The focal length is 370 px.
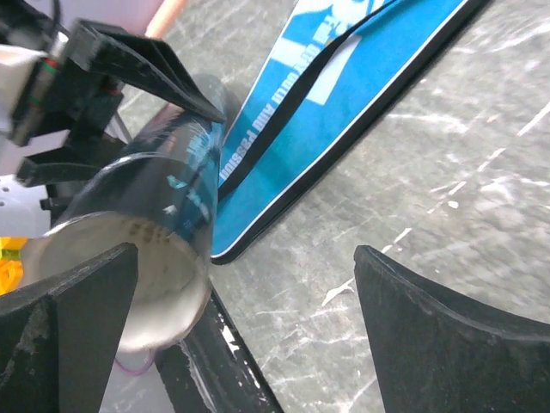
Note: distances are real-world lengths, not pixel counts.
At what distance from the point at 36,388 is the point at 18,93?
0.629 ft

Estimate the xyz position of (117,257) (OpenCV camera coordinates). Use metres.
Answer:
(-0.055, 0.018, 0.126)

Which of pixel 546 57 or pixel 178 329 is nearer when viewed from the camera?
pixel 178 329

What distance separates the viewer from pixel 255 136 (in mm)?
447

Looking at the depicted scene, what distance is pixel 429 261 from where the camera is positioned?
0.337 metres

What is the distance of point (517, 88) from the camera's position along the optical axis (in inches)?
13.02

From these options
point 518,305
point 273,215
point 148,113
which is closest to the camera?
point 518,305

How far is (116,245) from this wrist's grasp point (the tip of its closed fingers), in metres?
0.051

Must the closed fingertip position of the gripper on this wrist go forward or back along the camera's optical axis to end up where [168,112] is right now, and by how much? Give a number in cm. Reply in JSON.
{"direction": "forward", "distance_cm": 12.4}

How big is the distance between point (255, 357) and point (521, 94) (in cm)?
35.8

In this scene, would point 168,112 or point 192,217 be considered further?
point 168,112

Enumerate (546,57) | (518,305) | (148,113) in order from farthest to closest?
(148,113), (546,57), (518,305)

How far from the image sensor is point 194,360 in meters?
0.440

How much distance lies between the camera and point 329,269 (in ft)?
1.254

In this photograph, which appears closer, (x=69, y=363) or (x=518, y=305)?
(x=69, y=363)

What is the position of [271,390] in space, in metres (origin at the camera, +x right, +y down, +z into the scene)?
(-0.004, 0.190, 0.386)

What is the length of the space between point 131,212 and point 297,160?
0.293m

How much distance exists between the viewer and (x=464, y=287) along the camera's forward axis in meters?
0.319

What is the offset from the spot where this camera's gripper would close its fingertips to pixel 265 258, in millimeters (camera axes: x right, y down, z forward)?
(2, 41, 274)

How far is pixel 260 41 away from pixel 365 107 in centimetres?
19.7

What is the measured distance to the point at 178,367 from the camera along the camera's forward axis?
446 millimetres

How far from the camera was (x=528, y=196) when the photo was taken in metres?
0.311

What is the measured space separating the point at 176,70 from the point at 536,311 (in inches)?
13.14

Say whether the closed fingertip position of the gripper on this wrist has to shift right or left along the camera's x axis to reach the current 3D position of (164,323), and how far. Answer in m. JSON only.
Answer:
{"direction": "left", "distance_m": 0.032}

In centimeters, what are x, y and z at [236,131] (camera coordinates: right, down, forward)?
(-4.8, -9.4, 46.4)

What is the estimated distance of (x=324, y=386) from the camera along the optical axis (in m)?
0.361

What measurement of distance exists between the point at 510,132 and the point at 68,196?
0.439 metres
